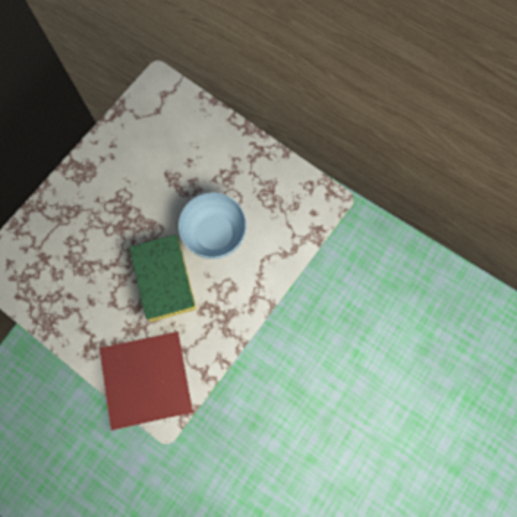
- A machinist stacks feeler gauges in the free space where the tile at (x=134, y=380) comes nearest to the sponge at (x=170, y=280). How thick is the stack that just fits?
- about 1.9 cm
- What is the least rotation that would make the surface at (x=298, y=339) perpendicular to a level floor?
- about 90°
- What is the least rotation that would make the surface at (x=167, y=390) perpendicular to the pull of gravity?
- about 0°
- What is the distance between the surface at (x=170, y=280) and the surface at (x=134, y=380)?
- about 13.6 cm
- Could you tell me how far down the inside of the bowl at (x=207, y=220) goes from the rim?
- about 3.7 cm
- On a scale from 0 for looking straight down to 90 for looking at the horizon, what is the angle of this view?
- about 13°
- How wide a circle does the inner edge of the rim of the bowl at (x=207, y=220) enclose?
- about 8.7 cm
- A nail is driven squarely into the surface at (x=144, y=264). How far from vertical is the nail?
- about 0°
